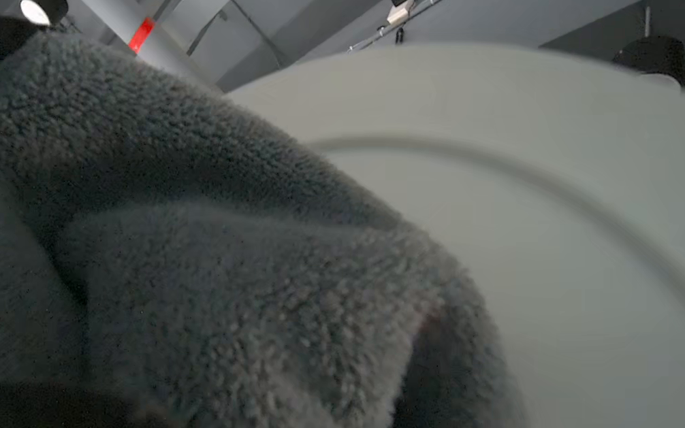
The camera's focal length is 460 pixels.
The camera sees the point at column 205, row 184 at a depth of 0.069m.
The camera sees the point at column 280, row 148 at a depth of 0.071m.
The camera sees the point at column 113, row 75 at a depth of 0.063m.
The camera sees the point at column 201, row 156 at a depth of 0.068m.
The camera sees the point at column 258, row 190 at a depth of 0.071m.
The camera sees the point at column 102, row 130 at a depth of 0.062m.
